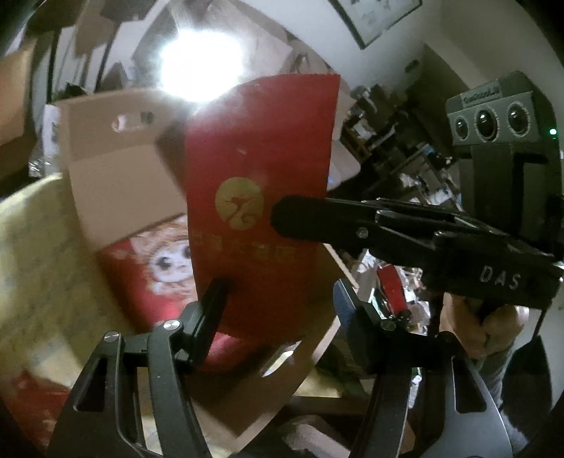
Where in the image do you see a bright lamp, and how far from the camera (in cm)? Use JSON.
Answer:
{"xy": [200, 63], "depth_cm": 55.4}

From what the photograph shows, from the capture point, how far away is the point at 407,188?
185.0cm

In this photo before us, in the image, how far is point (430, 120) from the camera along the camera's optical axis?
3.14m

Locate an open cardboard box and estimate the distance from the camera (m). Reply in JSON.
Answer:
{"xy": [116, 169], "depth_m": 0.246}

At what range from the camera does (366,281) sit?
848 millimetres

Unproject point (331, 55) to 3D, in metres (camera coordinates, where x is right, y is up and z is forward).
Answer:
(0.413, 1.395, 1.318)

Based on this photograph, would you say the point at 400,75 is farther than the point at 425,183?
Yes

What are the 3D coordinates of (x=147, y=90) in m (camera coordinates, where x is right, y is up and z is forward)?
(-0.182, 0.187, 0.213)

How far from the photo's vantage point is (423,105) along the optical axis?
2.98 m

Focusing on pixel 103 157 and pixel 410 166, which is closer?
pixel 103 157

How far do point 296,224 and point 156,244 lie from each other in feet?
0.62

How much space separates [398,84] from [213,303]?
4.03m

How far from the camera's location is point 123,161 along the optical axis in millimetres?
258

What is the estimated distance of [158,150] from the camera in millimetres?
311

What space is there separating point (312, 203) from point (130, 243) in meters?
0.20

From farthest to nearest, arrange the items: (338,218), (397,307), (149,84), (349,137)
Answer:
(349,137) → (397,307) → (149,84) → (338,218)

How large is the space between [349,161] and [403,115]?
8.824 ft

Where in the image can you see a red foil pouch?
(261, 158)

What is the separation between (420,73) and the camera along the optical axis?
8.193ft

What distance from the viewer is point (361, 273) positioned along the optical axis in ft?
3.02
